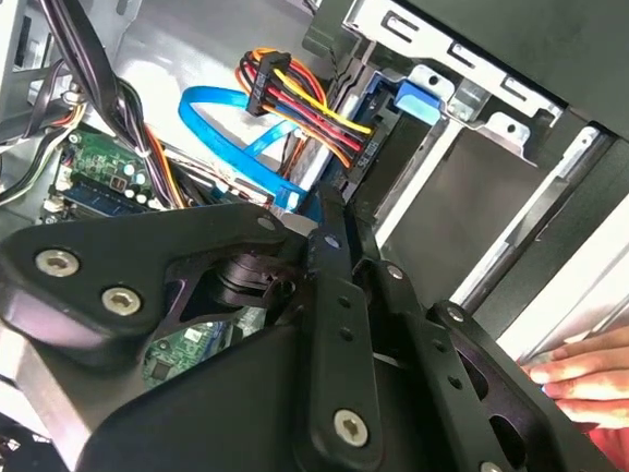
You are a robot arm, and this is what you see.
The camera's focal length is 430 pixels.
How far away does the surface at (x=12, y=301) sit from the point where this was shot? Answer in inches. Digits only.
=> 2.5
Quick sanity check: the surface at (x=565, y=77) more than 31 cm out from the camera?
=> No.
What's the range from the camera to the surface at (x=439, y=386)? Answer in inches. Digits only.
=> 3.1
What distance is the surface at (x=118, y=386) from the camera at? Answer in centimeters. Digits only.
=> 6.6
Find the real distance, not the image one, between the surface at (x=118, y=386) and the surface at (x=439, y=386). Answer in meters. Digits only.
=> 0.055
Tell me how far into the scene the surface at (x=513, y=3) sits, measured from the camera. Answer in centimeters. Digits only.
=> 13.5
